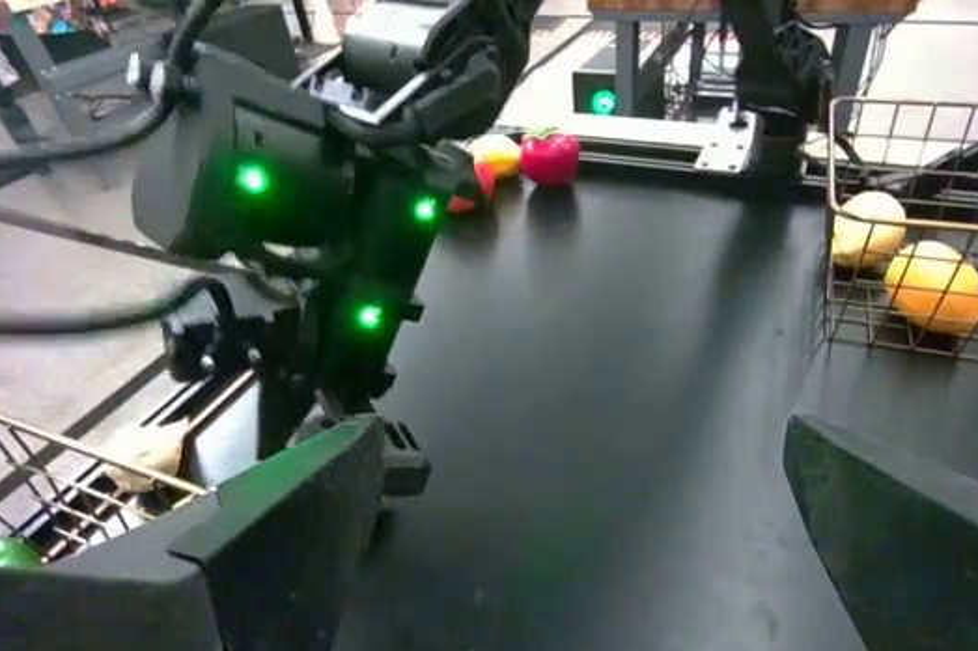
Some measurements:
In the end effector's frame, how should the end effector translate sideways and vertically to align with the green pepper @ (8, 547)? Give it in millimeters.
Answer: Go 292 mm to the left and 156 mm down.
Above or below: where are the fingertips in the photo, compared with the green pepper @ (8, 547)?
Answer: The fingertips appear above the green pepper @ (8, 547) in the photo.
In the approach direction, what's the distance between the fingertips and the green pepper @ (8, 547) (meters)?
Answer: About 0.164 m.
